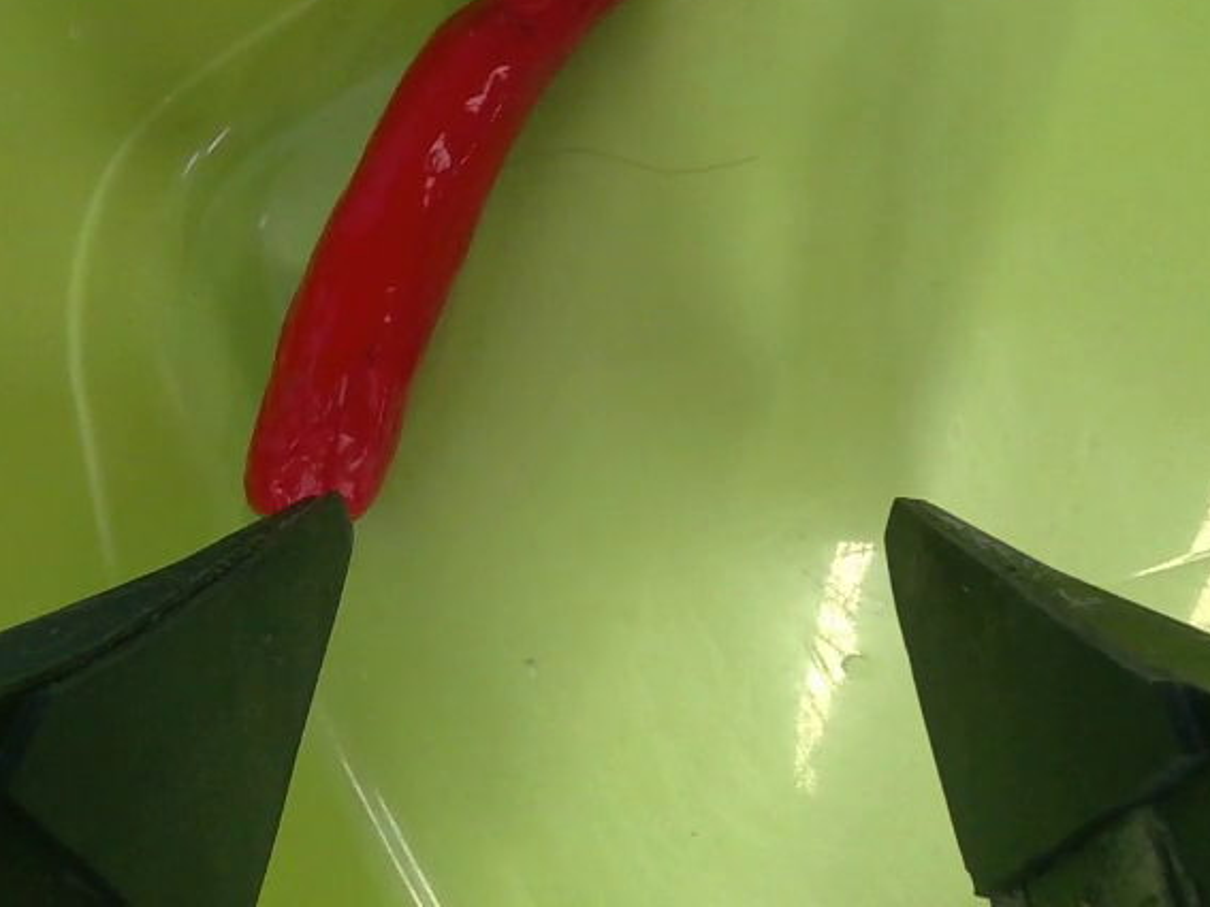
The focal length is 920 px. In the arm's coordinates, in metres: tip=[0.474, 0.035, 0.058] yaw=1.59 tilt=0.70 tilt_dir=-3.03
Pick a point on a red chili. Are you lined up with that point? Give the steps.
Red chili: pixel (387, 257)
Spot straight below the gripper: (631, 461)
Offset right in the image ≈ -0.040 m
Offset up in the image ≈ 0.042 m
Image right, in the arm's axes = (cos(yaw), sin(yaw)) = (cos(1.59), sin(1.59)) = (-0.019, 1.000)
Image up, in the arm's axes = (-sin(yaw), cos(yaw)) = (-1.000, -0.019)
Move = offset right × image right + offset up × image up = -0.040 × (-0.019, 1.000) + 0.042 × (-1.000, -0.019) = (-0.041, -0.041) m
New position = tip + move = (0.474, 0.035) + (-0.041, -0.041) = (0.433, -0.006) m
Distance to move = √((-0.041)² + (-0.041)²) = 0.058 m
Lined up (within 0.02 m)? 0.058 ≥ 0.02, so no
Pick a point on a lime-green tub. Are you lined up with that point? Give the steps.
Lime-green tub: pixel (1010, 214)
Spot straight below the gripper: (631, 461)
Offset right in the image ≈ 0.071 m
Offset up in the image ≈ 0.050 m
Image right, in the arm's axes = (cos(yaw), sin(yaw)) = (cos(1.59), sin(1.59)) = (-0.019, 1.000)
Image up, in the arm's axes = (-sin(yaw), cos(yaw)) = (-1.000, -0.019)
Move = offset right × image right + offset up × image up = 0.071 × (-0.019, 1.000) + 0.050 × (-1.000, -0.019) = (-0.051, 0.070) m
New position = tip + move = (0.474, 0.035) + (-0.051, 0.070) = (0.423, 0.105) m
Distance to move = √((-0.051)² + 0.070²) = 0.087 m
Lined up (within 0.02 m)? 0.087 ≥ 0.02, so no
